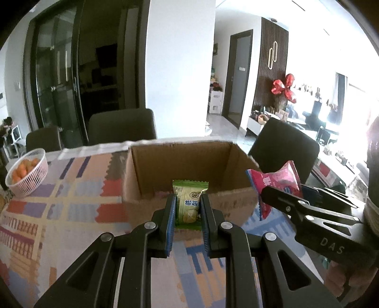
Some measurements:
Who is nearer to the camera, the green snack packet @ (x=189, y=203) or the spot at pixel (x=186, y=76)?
Pretty sure it's the green snack packet @ (x=189, y=203).

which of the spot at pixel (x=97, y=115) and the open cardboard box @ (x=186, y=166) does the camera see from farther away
Farther: the spot at pixel (x=97, y=115)

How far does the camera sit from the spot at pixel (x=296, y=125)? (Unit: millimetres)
2406 millimetres.

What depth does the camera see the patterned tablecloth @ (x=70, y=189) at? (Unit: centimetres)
34.9 centimetres.

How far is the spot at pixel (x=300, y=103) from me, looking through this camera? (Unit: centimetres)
I'd say 244.0 centimetres.

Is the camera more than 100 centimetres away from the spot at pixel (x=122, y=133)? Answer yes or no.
no

